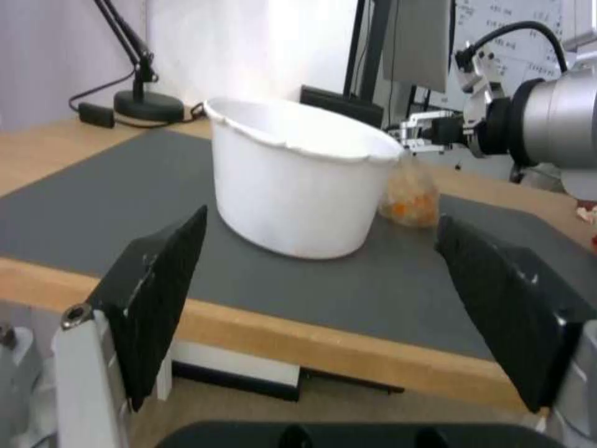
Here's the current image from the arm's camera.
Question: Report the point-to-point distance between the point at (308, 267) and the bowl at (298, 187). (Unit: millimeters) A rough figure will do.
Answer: 71

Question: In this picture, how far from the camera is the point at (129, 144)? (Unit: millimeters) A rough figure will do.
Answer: 492

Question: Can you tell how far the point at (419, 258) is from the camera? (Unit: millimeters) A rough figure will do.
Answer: 384

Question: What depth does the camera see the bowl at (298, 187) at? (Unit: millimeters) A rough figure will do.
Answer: 287

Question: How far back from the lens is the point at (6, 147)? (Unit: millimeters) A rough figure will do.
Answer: 400

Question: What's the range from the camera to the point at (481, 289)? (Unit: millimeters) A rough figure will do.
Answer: 104

